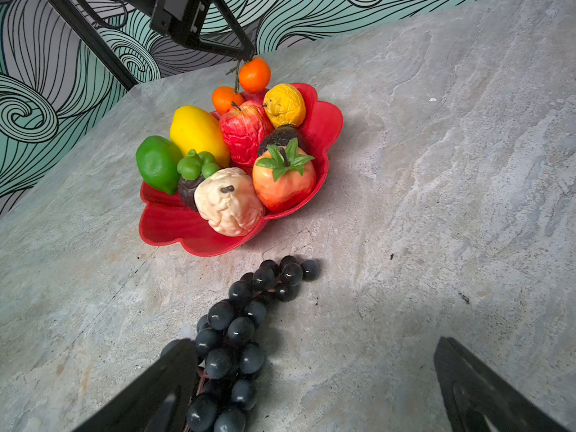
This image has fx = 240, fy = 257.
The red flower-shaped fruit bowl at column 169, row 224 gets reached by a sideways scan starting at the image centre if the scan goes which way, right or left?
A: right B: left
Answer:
B
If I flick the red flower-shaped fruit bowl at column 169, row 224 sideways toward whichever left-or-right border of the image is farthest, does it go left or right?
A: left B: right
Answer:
B
